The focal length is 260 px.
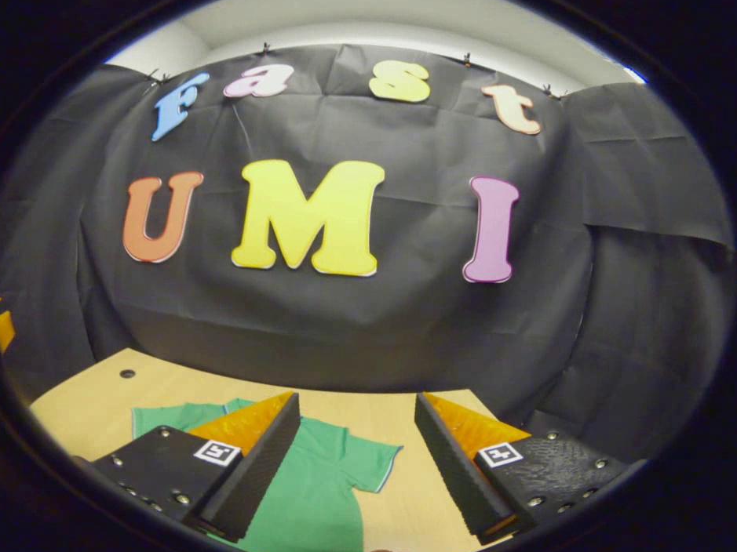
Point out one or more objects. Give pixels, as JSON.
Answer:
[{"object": "square marker", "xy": [500, 453]}]

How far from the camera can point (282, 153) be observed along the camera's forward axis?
57.9cm

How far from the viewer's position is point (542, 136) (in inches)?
23.05

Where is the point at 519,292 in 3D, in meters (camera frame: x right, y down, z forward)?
(0.447, 0.050, 0.645)

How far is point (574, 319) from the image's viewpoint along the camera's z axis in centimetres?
66.2

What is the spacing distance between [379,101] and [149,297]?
97.3cm

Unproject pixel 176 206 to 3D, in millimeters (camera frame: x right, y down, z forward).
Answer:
(-558, -239, 554)

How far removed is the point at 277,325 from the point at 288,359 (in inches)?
4.27

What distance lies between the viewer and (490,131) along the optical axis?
60.8 centimetres

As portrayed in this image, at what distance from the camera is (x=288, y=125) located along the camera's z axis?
573 mm

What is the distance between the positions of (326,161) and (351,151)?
0.073m

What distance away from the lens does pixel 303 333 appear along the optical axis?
0.599m

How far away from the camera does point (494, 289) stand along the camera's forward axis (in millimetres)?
641

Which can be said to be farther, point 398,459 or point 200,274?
point 200,274

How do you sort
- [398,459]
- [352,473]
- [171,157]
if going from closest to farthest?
[352,473]
[398,459]
[171,157]

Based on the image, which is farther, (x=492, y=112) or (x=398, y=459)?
(x=492, y=112)

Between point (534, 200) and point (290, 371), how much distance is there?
904 mm

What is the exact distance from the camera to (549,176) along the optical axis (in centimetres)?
60.6
